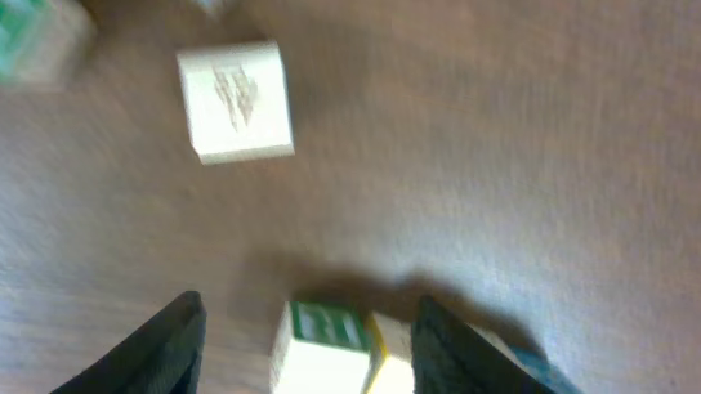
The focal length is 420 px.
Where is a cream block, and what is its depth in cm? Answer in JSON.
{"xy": [235, 103], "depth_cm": 12.7}
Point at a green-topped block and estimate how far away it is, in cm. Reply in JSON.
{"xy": [322, 341], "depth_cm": 15.0}
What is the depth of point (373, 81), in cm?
16.1
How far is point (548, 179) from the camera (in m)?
0.174
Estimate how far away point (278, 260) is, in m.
0.170
